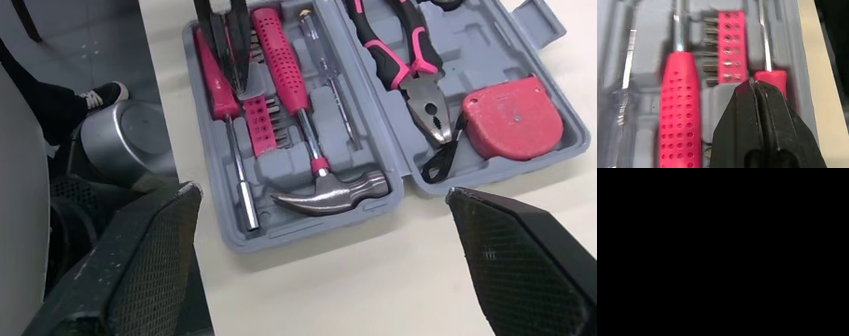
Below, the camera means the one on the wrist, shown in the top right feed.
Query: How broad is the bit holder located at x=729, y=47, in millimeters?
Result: 17 mm
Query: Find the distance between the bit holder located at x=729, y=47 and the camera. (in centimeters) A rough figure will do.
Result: 12 cm
